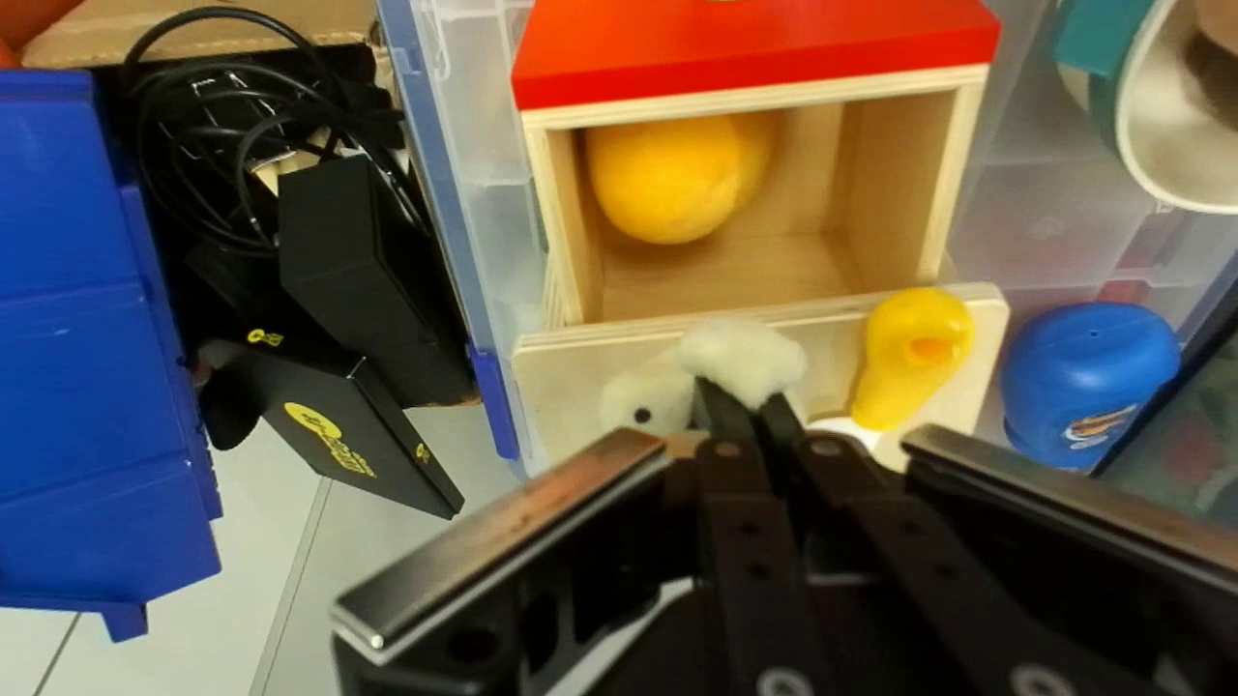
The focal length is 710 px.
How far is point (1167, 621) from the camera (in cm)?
9.6
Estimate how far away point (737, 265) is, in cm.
29.7
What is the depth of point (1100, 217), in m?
0.320
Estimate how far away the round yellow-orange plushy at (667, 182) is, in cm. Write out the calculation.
True size ≈ 5.6 cm
Endpoints: (593, 189), (764, 173)
Size in the image = √((764 − 593)² + (189 − 173)²) = 172 px
Distance = focal length × true size / size in the image = 710 × 5.6 / 172 = 23.1 cm
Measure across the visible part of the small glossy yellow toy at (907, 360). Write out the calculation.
True size ≈ 2.8 cm
Endpoints: (868, 322), (936, 389)
Size in the image = √((936 − 868)² + (389 − 322)²) = 95 px
